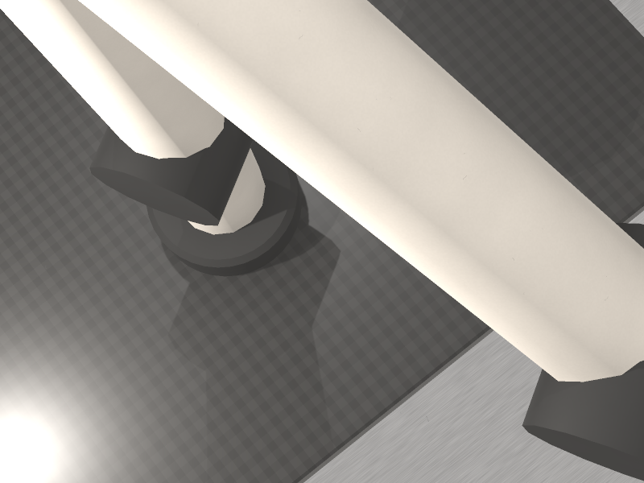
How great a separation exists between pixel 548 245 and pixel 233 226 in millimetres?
370

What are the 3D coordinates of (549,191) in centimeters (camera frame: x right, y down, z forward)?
(7.2, -1.6, 39.4)

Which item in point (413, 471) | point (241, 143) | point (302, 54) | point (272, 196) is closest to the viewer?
point (302, 54)

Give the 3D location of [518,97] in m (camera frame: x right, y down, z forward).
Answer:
(0.125, -0.092, 0.792)

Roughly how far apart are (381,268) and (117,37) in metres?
0.33

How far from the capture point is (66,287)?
786 millimetres

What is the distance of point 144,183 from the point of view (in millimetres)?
606

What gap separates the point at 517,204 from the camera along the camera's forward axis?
38.5 cm

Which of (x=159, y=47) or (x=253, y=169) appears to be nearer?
(x=159, y=47)

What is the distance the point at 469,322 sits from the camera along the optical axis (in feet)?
2.50

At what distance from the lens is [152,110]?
54.4 centimetres

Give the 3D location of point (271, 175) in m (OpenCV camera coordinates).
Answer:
(-0.031, -0.040, 0.756)

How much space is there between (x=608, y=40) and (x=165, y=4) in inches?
20.29

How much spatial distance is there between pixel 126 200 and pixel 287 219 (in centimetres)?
11.5

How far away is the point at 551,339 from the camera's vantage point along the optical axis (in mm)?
408

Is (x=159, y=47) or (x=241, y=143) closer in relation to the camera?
(x=159, y=47)

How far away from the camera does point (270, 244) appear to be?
74.9 cm

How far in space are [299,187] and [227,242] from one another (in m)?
0.06

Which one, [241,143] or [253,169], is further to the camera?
[253,169]

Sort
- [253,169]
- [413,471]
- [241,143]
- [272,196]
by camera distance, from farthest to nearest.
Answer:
[413,471]
[272,196]
[253,169]
[241,143]

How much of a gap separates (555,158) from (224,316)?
230 mm

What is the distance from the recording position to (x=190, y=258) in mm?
751

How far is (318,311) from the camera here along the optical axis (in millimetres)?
770
